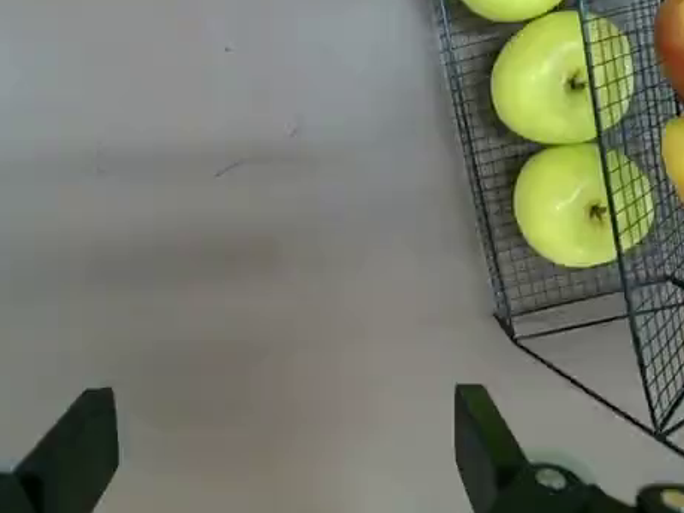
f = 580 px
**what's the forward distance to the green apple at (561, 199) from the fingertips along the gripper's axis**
~0.317 m

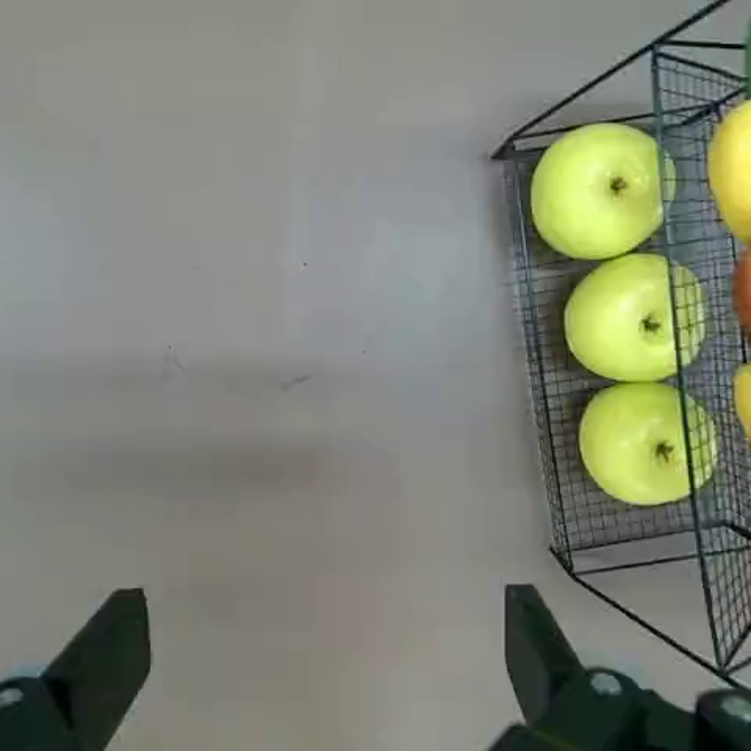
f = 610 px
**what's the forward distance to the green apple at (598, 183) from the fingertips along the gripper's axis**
~0.332 m

